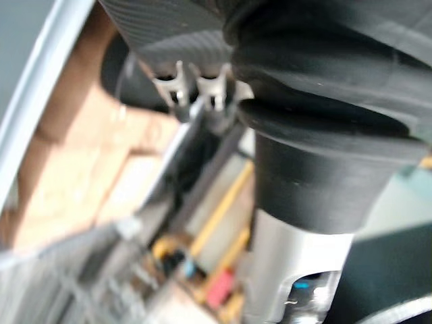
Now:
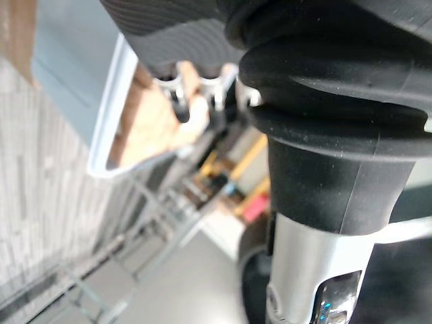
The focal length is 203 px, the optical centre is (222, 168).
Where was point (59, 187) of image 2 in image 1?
out of view
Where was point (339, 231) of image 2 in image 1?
on the gripper
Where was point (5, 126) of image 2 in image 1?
out of view
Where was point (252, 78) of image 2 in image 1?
on the gripper
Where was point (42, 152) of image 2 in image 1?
out of view
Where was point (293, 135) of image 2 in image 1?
on the gripper
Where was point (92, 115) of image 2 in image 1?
out of view
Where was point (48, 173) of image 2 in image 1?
out of view
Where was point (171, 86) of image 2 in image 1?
on the gripper
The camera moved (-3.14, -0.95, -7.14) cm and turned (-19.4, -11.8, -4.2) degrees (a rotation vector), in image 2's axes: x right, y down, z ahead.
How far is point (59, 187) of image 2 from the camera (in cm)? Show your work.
Same point in image 1: out of view, so can't triangulate
Estimated depth ≈ 124.1 cm
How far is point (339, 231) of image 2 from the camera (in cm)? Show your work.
Same point in image 1: it moves with the camera, so can't triangulate
Estimated depth ≈ 9.2 cm
